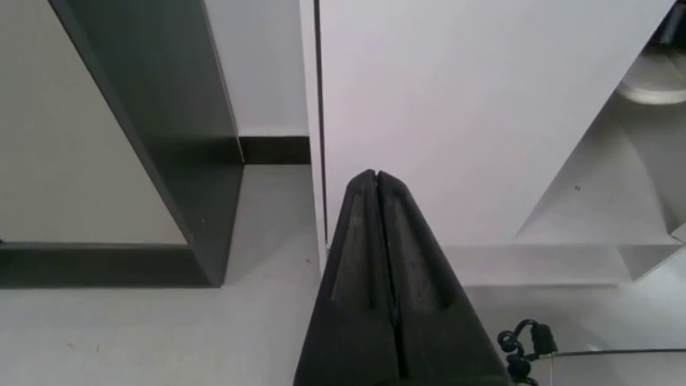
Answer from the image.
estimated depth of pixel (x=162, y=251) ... 572 mm
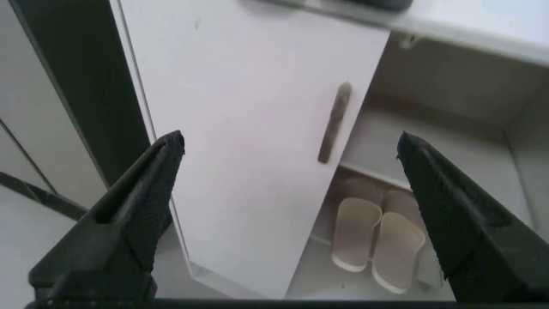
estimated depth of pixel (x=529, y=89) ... 411 mm
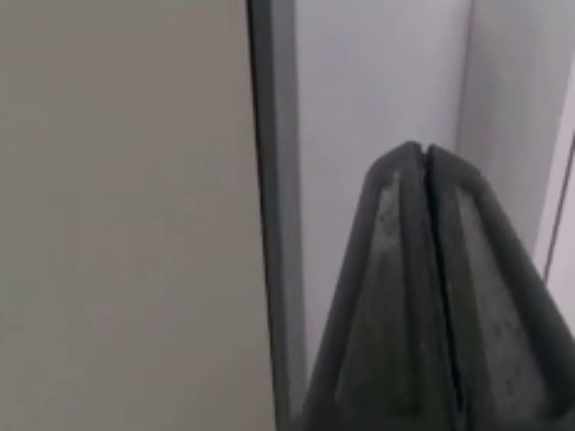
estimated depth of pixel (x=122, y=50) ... 395 mm
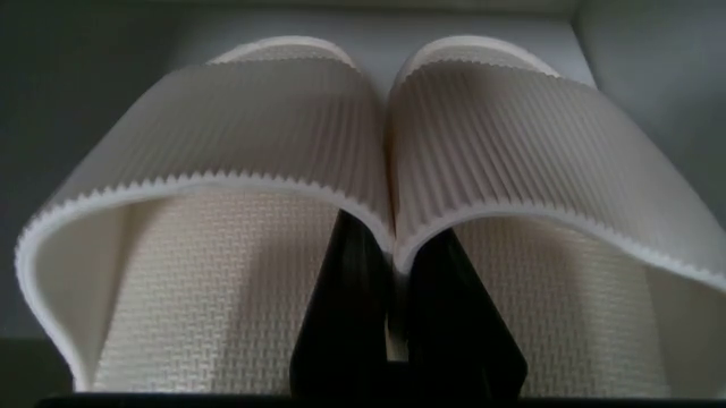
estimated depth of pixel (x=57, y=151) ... 196 mm
